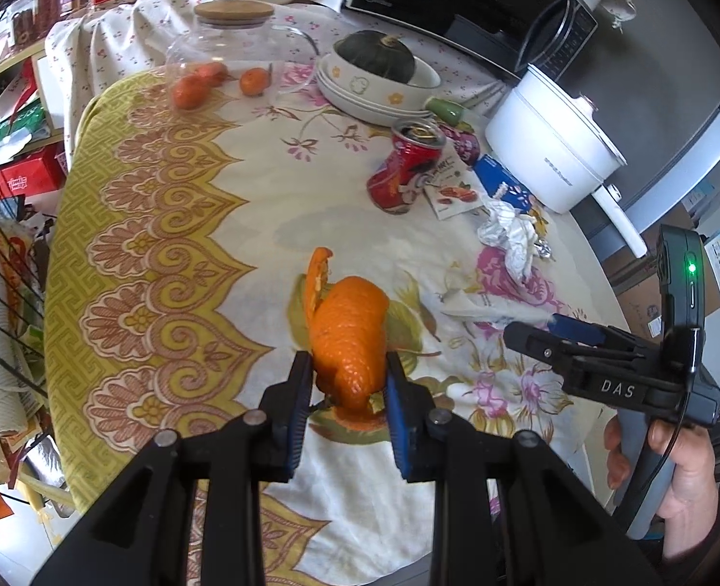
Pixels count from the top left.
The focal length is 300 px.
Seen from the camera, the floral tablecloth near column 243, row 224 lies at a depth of 21 cm.
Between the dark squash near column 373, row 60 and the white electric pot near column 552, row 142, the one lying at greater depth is the white electric pot.
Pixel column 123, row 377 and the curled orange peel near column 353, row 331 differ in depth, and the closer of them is the curled orange peel near column 353, row 331.
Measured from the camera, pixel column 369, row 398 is 11 cm away.
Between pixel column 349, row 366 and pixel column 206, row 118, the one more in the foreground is pixel column 349, row 366.
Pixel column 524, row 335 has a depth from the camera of 17 cm.
